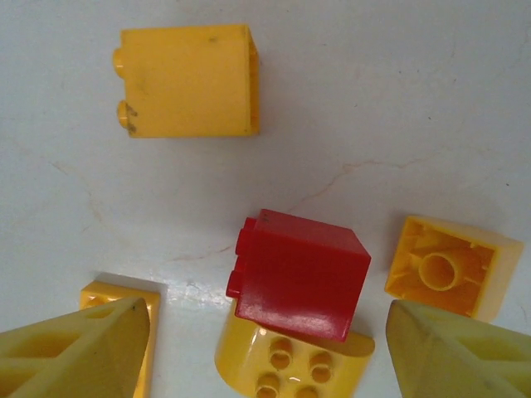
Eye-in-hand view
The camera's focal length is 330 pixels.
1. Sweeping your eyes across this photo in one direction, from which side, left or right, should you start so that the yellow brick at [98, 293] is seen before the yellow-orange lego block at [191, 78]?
left
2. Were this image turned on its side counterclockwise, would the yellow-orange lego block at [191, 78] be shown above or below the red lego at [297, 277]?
below
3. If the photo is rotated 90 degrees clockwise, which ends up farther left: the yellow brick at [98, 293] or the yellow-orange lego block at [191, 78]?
the yellow brick
